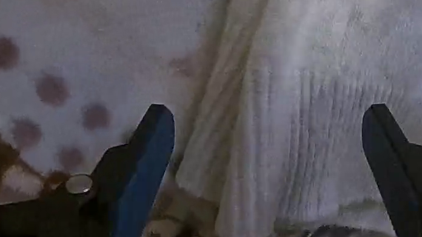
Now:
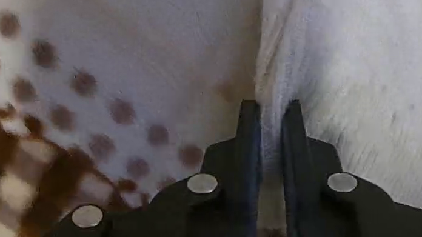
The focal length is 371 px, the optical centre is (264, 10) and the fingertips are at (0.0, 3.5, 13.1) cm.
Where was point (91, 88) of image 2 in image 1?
[12, 59]
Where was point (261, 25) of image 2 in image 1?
out of view
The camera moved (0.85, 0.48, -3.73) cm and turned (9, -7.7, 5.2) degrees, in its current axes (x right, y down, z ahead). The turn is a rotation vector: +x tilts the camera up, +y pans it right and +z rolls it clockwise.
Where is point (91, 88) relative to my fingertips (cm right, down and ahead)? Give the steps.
Same point in image 1: (12, 59)
Lens distortion: noticeable, but triangulation still works here
Without the rotation = (12, 59) rotated by (-9, 7.7, -5.2) degrees = (79, 134)
Disparity in y = 134 − 88 = 46 px
Pixels from centre = 134 − 10 = 124 px
Depth = (focal length × move down − pixels from centre × move ahead) / disparity = (371 × 0.48 − 124 × (-3.73)) / 46 = (178.08 − (-462.52)) / 46 = 640.6 / 46 = 13.9 cm
Right of the camera ≈ -7.1 cm
Down from the camera ≈ 3.2 cm
From the fingertips = (right, down, depth) − fingertips = (-7.1, 3.2, 13.9) − (0.0, 3.5, 13.1) = (-7.1, -0.3, 0.8) cm
Would the fingertips close on that exact spot? no
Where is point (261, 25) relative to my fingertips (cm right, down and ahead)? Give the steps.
Same point in image 1: out of view, so can't triangulate
Depth by eye ≈ 16.1 cm
Right of the camera = (x − centre x) × depth / focal length = (261 − 264) × 16.1 / 371 = -0.1 cm
Down from the camera = (y − centre y) × depth / focal length = (25 − 10) × 16.1 / 371 = 0.7 cm
From the fingertips = (right, down, depth) − fingertips = (-0.1, 0.7, 16.1) − (0.0, 3.5, 13.1) = (-0.1, -2.8, 3.0) cm
Would the fingertips close on that exact spot? no
